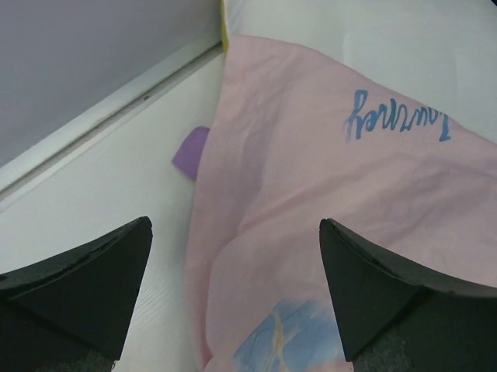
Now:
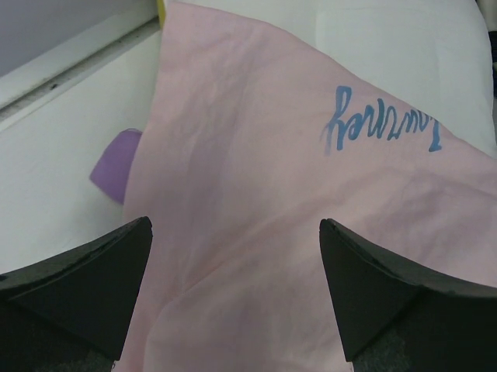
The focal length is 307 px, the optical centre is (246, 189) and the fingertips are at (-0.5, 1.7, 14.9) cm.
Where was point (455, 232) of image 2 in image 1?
[453, 202]
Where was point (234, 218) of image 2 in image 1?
[273, 188]
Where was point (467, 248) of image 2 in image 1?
[462, 214]
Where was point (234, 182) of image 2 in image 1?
[274, 163]
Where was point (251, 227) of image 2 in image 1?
[286, 195]
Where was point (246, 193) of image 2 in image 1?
[283, 171]
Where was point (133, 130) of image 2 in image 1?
[203, 127]
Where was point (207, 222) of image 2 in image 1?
[254, 191]
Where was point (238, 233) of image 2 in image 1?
[276, 200]
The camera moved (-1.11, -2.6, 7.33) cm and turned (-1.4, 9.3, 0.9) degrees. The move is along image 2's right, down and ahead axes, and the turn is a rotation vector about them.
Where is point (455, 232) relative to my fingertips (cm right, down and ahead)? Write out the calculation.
Same point in image 1: (453, 202)
Lens distortion: small
Corrected for the turn = (453, 202) rotated by (1.4, -9.3, -0.9) degrees = (387, 191)
Parallax in x = 387 - 455 = -68 px
Pixels from centre = 387 - 246 = 141 px
Depth = (focal length * move right - pixels from centre * move ahead) / parallax = (307 * (-1.11) - 141 * 7.33) / (-68) = (-340.77 - 1033.53) / (-68) = -1374.3 / (-68) = 20.2 cm
Right of the camera ~ 14.0 cm
Down from the camera ~ 2.8 cm
Offset = (right, down, depth) - fingertips = (14.0, 2.8, 20.2) - (-0.5, 1.7, 14.9) = (14.5, 1.1, 5.3) cm
Between the fingers? no
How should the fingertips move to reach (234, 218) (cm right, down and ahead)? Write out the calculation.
Same point in image 1: (273, 188)
Lens distortion: small
Corrected for the turn = (273, 188) rotated by (1.4, -9.3, -0.9) degrees = (223, 180)
Parallax in y = 180 - 218 = -38 px
Pixels from centre = 180 - 189 = -9 px
Depth = (focal length * move down - pixels from centre * move ahead) / parallax = (307 * (-2.6) - (-9) * 7.33) / (-38) = (-798.2 - (-65.97)) / (-38) = -732.23 / (-38) = 19.3 cm
Right of the camera = (x - centre x) * depth / focal length = (234 - 246) * 19.3 / 307 = -0.8 cm
Down from the camera = (y - centre y) * depth / focal length = (218 - 189) * 19.3 / 307 = 1.8 cm
Offset = (right, down, depth) - fingertips = (-0.8, 1.8, 19.3) - (-0.5, 1.7, 14.9) = (-0.3, 0.1, 4.4) cm
Between the fingers? no
